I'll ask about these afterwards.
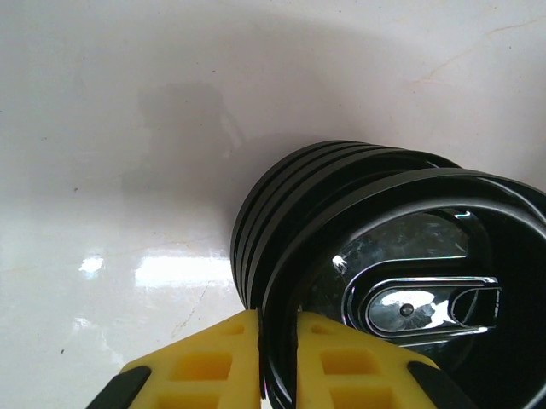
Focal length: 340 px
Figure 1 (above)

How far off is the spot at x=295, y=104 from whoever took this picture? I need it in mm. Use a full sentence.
From the look of it, the spot at x=295, y=104 is 142 mm from the camera.
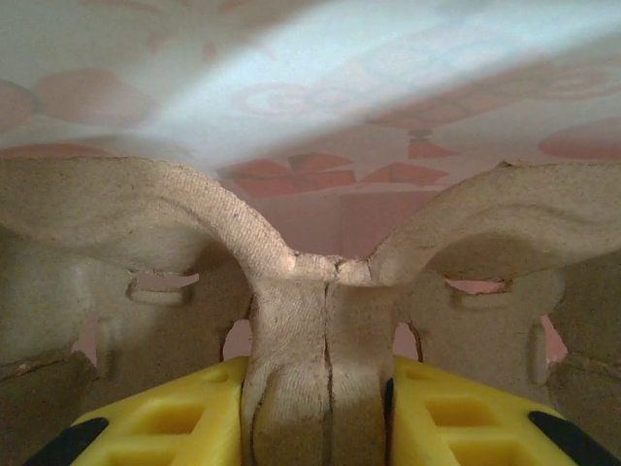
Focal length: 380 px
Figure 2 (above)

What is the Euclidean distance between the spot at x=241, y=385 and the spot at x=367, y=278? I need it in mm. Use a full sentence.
The 3D distance between the spot at x=241, y=385 and the spot at x=367, y=278 comes to 33 mm.
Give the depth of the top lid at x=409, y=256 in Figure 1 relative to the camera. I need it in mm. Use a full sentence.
The camera is separated from the top lid at x=409, y=256 in Figure 1 by 110 mm.
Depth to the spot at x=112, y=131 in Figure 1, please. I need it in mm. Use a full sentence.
The range from the camera to the spot at x=112, y=131 in Figure 1 is 127 mm.
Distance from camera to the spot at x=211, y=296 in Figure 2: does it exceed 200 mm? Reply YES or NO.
NO
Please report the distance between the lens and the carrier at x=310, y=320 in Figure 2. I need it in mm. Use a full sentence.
The picture puts the carrier at x=310, y=320 in Figure 2 at a depth of 72 mm.
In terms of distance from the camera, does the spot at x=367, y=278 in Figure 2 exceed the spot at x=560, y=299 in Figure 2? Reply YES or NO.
NO
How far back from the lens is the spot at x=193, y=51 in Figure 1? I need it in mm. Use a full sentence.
The spot at x=193, y=51 in Figure 1 sits 127 mm from the camera.
